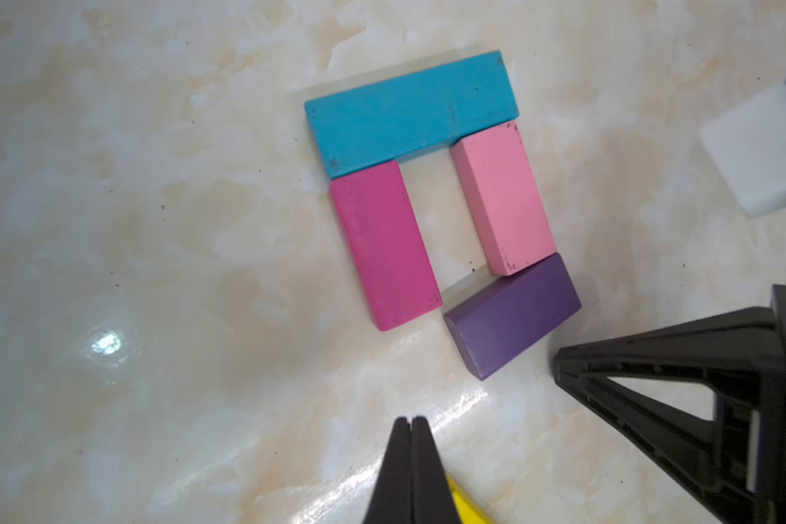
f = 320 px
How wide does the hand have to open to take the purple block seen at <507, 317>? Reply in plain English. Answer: 31 mm, roughly.
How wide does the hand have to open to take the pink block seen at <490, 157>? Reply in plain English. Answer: 31 mm, roughly.
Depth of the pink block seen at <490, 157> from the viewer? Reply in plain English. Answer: The camera is 140 mm from the pink block seen at <490, 157>.
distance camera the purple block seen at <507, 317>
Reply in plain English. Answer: About 143 mm.
